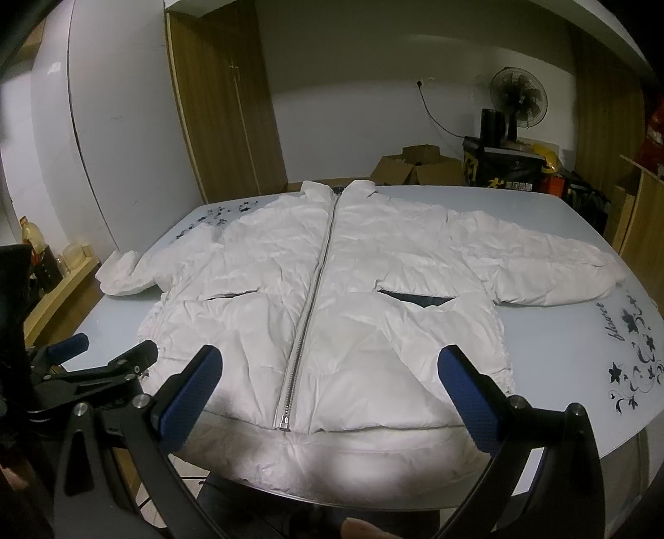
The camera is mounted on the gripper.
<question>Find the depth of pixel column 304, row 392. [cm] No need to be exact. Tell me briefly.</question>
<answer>25 cm.</answer>
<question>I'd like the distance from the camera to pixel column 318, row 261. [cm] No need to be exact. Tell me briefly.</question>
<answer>It's about 45 cm away.</answer>
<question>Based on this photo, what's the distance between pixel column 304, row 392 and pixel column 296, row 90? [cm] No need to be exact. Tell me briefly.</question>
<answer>Straight line: 203 cm.</answer>
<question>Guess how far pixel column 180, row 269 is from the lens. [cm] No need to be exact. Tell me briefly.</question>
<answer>Maybe 44 cm.</answer>
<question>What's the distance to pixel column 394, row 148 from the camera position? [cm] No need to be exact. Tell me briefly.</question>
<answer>Roughly 172 cm from the viewpoint.</answer>
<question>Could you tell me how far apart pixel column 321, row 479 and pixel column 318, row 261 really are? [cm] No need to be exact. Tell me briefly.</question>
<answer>approx 35 cm</answer>
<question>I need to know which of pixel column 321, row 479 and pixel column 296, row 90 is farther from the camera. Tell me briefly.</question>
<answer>The more distant is pixel column 296, row 90.</answer>
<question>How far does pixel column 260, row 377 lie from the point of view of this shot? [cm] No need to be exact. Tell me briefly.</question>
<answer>Roughly 25 cm.</answer>
